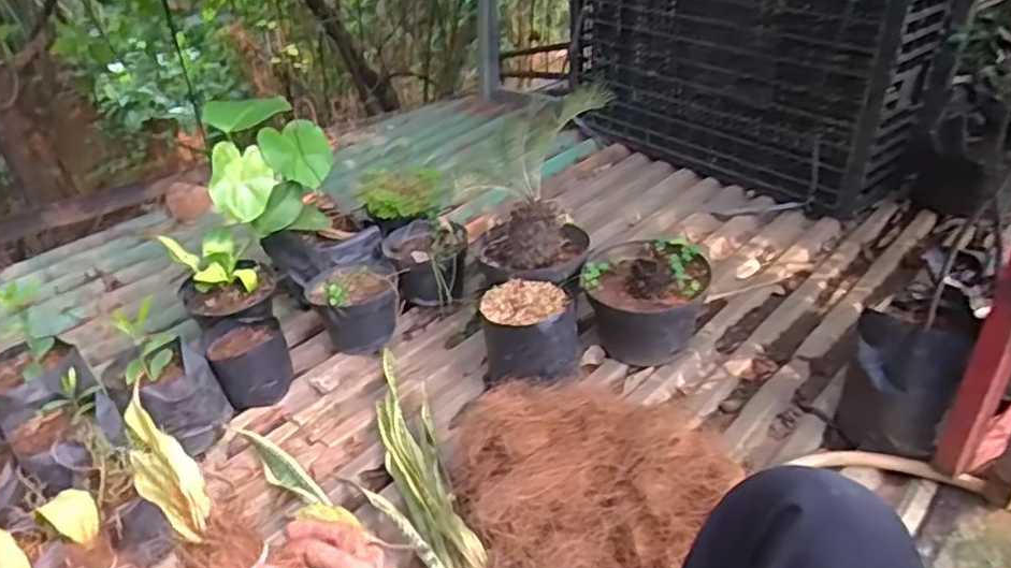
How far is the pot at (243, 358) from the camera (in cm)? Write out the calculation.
Opposite edges: (240, 321), (259, 407)
Actual size ~ 15.8 cm
Size in pixels = sqrt((259 - 240)**2 + (407 - 321)**2) = 88 px
Focal length ~ 700 px
Depth = focal length * actual size / size in pixels = 700 * 15.8 / 88 = 125.7 cm
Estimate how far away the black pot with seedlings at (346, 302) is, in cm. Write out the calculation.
Opposite edges: (305, 300), (399, 300)
Actual size ~ 17.8 cm
Size in pixels = 399 - 305 = 94 px
Depth = focal length * actual size / size in pixels = 700 * 17.8 / 94 = 132.6 cm
